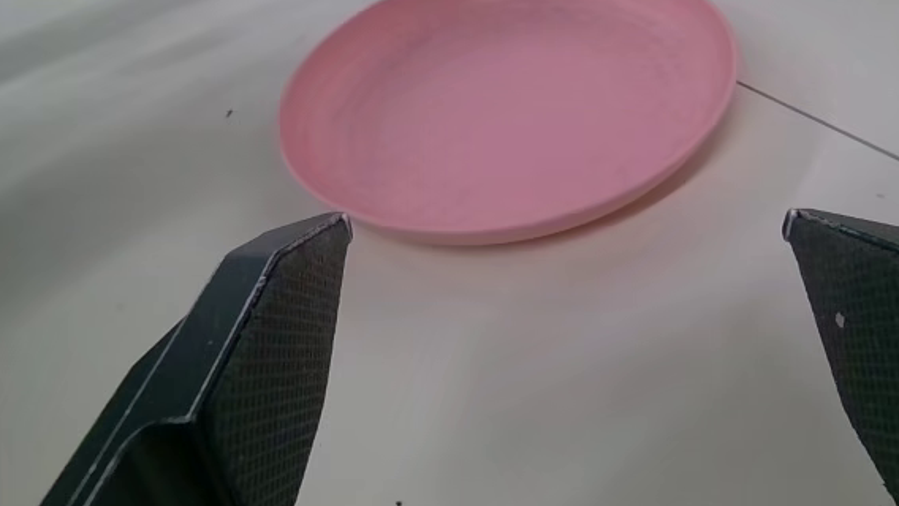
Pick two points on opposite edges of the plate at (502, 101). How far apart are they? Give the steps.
Physical span ≈ 19.3 cm
Opposite edges: (285, 156), (735, 44)
Apparent span = √((735 - 285)² + (156 - 44)²) = 464 px
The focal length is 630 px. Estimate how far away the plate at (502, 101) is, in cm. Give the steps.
Depth = focal length · physical span / apparent span = 630 · 19.3 / 464 = 26.2 cm
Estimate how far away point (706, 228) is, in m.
0.221
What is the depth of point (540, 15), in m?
0.331
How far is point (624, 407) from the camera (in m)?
0.178
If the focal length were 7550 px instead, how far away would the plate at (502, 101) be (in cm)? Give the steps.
Depth = focal length · physical span / apparent span = 7550 · 19.3 / 464 = 314.0 cm
